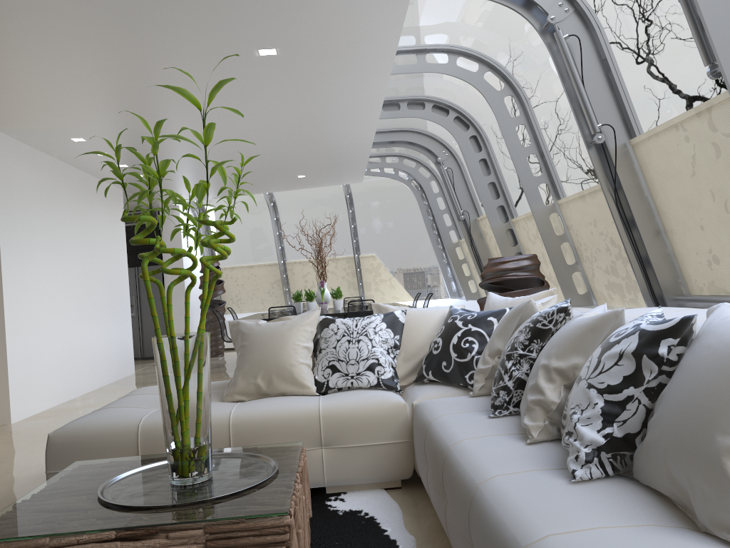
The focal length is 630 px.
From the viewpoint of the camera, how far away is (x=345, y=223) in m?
12.5

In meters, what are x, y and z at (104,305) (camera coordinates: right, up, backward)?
(-3.65, -0.44, -8.87)

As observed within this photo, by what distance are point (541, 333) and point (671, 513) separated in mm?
1129

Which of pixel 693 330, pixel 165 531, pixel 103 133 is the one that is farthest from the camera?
pixel 103 133

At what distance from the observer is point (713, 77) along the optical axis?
297 centimetres

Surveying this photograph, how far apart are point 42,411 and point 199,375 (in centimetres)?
554

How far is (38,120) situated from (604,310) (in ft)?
18.5

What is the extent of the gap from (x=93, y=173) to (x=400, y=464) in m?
7.02

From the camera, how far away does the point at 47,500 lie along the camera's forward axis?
2.14 metres

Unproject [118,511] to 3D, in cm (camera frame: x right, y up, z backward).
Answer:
(-77, -74, -197)

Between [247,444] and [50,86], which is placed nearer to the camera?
[247,444]

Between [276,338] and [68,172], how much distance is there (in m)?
5.63

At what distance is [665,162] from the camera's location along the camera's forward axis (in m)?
3.98

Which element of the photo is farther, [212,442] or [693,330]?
[212,442]

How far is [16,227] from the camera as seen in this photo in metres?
6.55

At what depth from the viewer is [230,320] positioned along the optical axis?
508 inches

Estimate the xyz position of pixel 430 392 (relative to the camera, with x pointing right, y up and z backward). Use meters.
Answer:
(0.35, -0.63, -3.35)

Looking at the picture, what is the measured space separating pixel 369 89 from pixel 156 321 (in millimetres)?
4197

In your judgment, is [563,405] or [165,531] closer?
[165,531]

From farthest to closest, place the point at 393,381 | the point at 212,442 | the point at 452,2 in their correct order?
the point at 452,2 → the point at 393,381 → the point at 212,442

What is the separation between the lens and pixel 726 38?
286cm

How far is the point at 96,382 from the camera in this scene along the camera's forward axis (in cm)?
838

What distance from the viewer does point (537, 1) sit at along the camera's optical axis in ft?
14.2
